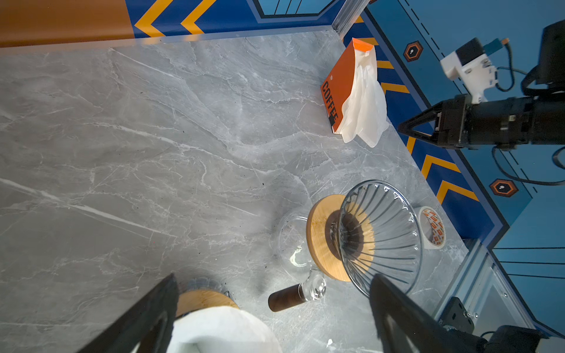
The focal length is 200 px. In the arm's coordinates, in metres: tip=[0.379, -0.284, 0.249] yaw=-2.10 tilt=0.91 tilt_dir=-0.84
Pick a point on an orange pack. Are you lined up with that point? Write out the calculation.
Orange pack: pixel (338, 83)
Where the gripper would land if it went straight down: (215, 268)
Gap right in the image: about 0.220 m
Gap up in the image: about 0.344 m
Image right, in the arm's axes = (cos(yaw), sin(yaw)) = (cos(-2.10), sin(-2.10)) = (-0.505, -0.863)
Image up, in the arm's axes = (-sin(yaw), cos(yaw)) = (0.863, -0.505)
Move = gap right * image right + gap up * image up = 0.220 * (-0.505, -0.863) + 0.344 * (0.863, -0.505) = (0.186, -0.364) m
Goal = tip + move = (0.379, -0.284) + (0.186, -0.364) = (0.565, -0.648) m
Length of the move = sqrt(0.186^2 + (-0.364)^2) = 0.409 m
Lined up (within 0.02 m)? 0.409 >= 0.02, so no
